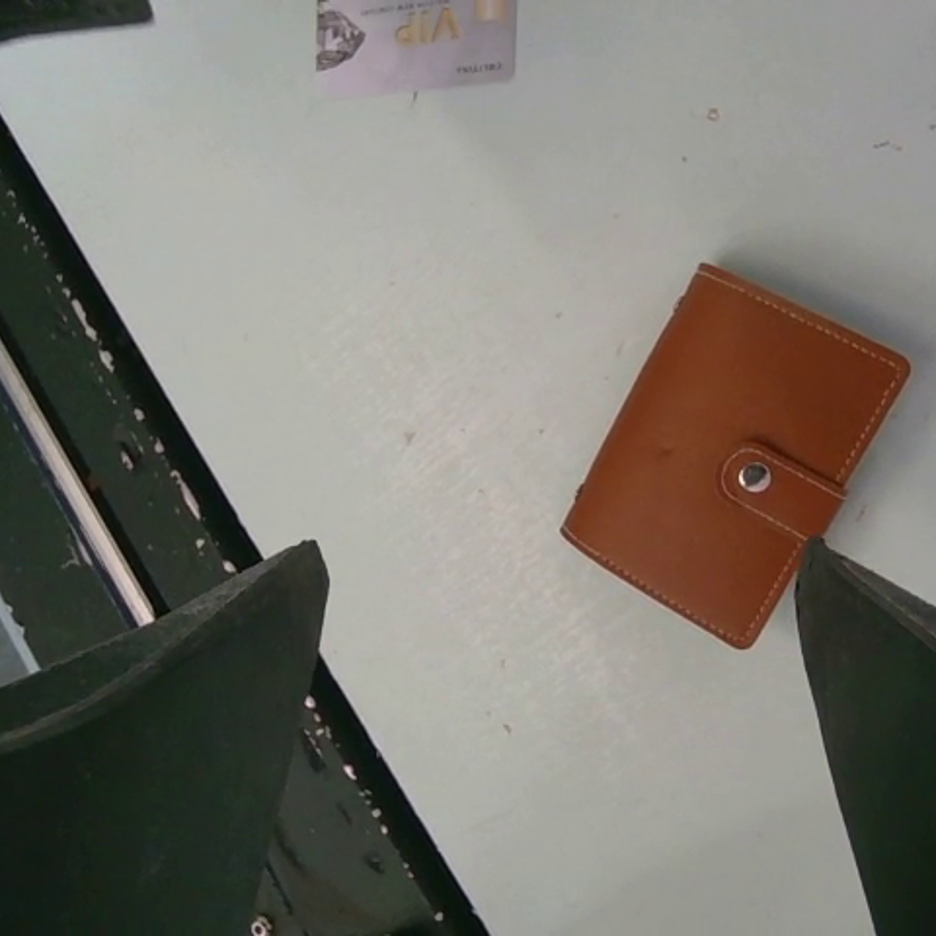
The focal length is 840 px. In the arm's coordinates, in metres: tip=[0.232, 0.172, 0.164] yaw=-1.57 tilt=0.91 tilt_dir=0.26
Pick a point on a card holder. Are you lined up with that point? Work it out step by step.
Card holder: pixel (763, 394)
Spot straight below the gripper: (686, 512)
Offset right in the image ≈ 0.024 m
Offset up in the image ≈ 0.037 m
Image right, in the arm's axes = (cos(yaw), sin(yaw)) = (cos(-1.57), sin(-1.57)) = (0.001, -1.000)
Image up, in the arm's axes = (-sin(yaw), cos(yaw)) = (1.000, 0.001)
Move = offset right × image right + offset up × image up = 0.024 × (0.001, -1.000) + 0.037 × (1.000, 0.001) = (0.037, -0.024) m
Target = tip + move = (0.232, 0.172) + (0.037, -0.024) = (0.269, 0.148) m
Length of the move = √(0.037² + (-0.024)²) = 0.044 m
Lined up (within 0.02 m)? 0.044 ≥ 0.02, so no
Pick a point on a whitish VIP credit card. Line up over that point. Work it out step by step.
Whitish VIP credit card: pixel (396, 43)
Spot straight below the gripper: (686, 512)
Offset right in the image ≈ -0.117 m
Offset up in the image ≈ 0.178 m
Image right, in the arm's axes = (cos(yaw), sin(yaw)) = (cos(-1.57), sin(-1.57)) = (0.001, -1.000)
Image up, in the arm's axes = (-sin(yaw), cos(yaw)) = (1.000, 0.001)
Move = offset right × image right + offset up × image up = -0.117 × (0.001, -1.000) + 0.178 × (1.000, 0.001) = (0.178, 0.117) m
Target = tip + move = (0.232, 0.172) + (0.178, 0.117) = (0.410, 0.289) m
Length of the move = √(0.178² + 0.117²) = 0.213 m
Already lined up (within 0.02 m)? 0.213 ≥ 0.02, so no
